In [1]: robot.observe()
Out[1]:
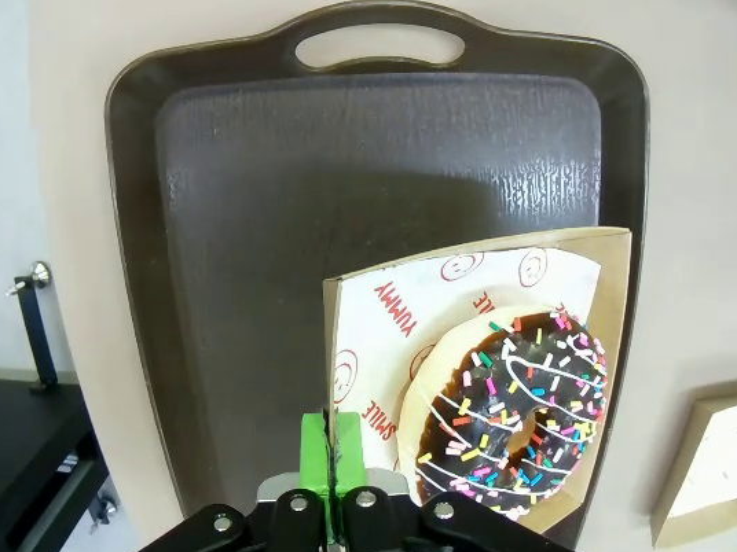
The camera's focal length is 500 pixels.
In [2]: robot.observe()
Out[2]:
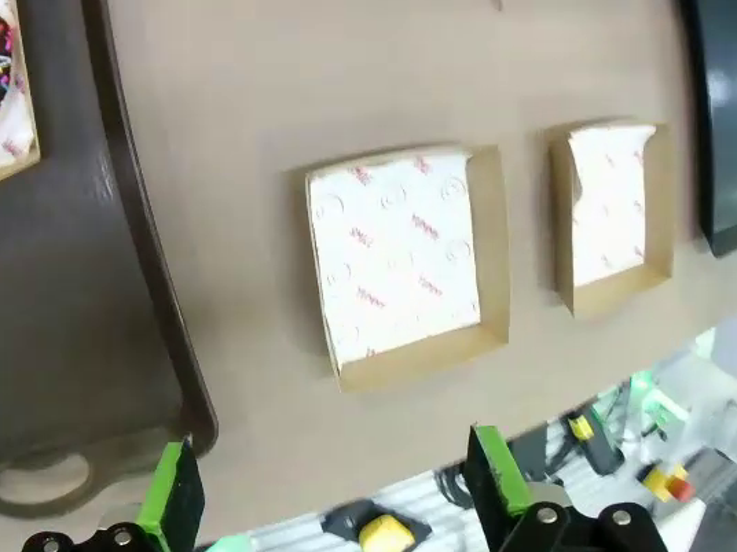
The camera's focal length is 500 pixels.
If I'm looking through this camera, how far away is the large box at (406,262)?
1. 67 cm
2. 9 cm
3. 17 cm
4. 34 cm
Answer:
4.
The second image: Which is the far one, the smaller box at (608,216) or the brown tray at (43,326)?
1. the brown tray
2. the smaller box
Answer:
2.
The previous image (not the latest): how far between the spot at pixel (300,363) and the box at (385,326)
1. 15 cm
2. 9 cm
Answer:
1.
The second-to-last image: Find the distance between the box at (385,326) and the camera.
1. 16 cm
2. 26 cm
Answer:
1.
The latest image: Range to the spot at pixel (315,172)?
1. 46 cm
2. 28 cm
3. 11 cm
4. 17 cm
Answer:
2.
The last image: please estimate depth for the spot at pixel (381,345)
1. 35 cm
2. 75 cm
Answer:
1.
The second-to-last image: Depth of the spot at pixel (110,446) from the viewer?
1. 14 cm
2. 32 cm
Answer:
2.
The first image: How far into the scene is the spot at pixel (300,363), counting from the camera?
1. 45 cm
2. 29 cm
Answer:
2.
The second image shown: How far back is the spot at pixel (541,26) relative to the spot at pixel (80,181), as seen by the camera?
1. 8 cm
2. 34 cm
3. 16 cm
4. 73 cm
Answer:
1.
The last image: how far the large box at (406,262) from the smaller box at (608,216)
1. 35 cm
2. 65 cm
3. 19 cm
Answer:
3.
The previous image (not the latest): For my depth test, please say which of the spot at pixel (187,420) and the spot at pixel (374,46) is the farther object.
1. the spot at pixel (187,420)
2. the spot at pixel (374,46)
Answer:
1.
